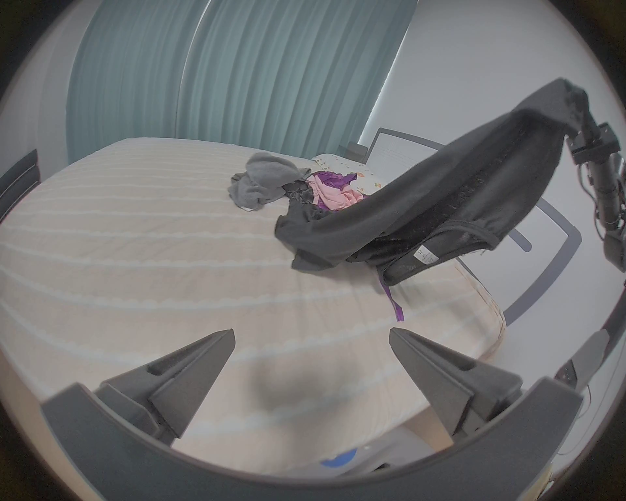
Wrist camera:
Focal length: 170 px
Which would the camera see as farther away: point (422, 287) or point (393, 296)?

Point (422, 287)

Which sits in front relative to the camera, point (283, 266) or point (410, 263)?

Point (410, 263)

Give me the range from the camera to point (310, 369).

0.19m

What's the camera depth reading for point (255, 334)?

0.20m

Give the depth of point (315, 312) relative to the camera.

0.26m

